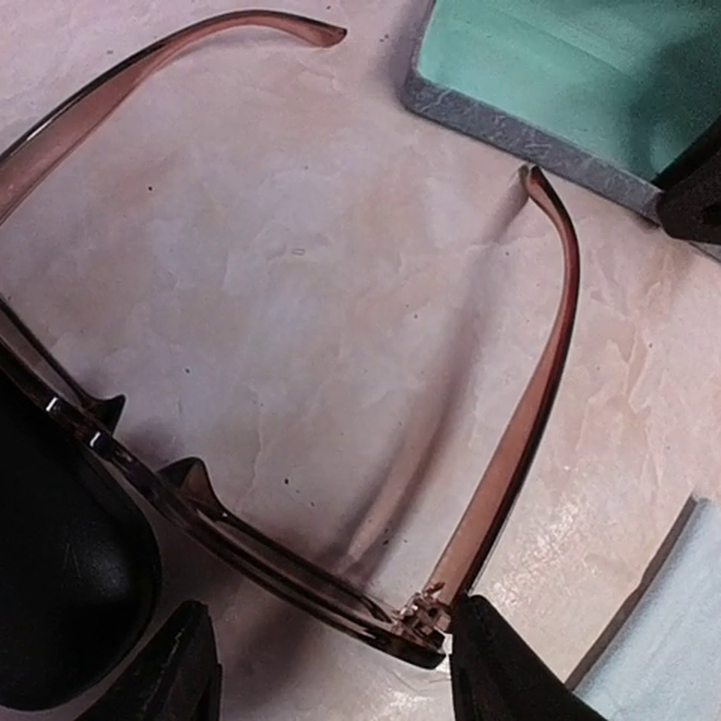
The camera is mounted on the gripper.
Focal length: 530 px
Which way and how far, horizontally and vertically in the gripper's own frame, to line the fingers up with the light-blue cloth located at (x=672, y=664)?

Right 11.7cm, down 6.6cm.

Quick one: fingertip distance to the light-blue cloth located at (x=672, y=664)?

Approximately 13.5cm.

